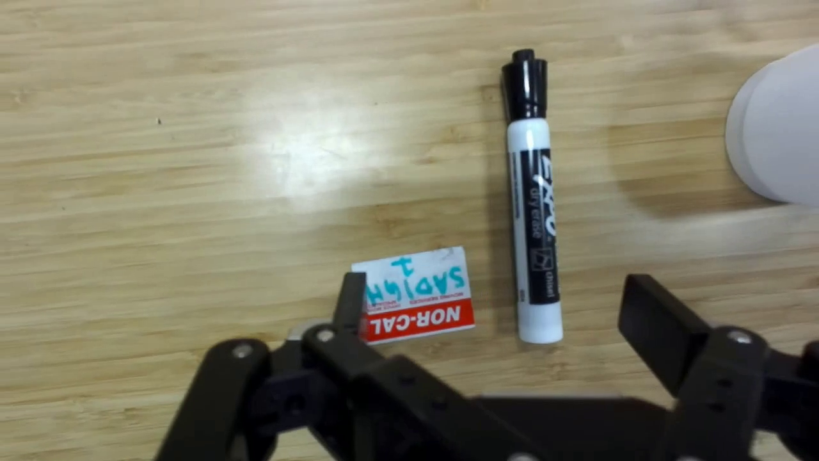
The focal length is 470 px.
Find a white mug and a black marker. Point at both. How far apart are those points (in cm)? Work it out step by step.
White mug: pixel (782, 129), depth ≈ 17.8 cm
Black marker: pixel (535, 205), depth ≈ 19.0 cm
Gap across the image ≈ 9.5 cm
Depth gap = 19.0 − 17.8 = 1.2 cm
Straight-line distance = √(gap across the image² + depth gap²) = √(9.5² + 1.2²) = 9.6 cm
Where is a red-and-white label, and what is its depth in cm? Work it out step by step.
Position in the image: (419, 296)
Edge pixels: (407, 254), (420, 336)
Apparent span = √((420 − 407)² + (336 − 254)²) = 83 px
Real span ≈ 3.7 cm
Distance = focal length × real span ÷ apparent span = 470 × 3.7 ÷ 83 = 21.0 cm
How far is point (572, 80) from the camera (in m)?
0.20
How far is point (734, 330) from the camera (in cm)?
11.9
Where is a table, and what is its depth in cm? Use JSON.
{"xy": [160, 211], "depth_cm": 19.7}
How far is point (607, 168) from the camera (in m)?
0.20
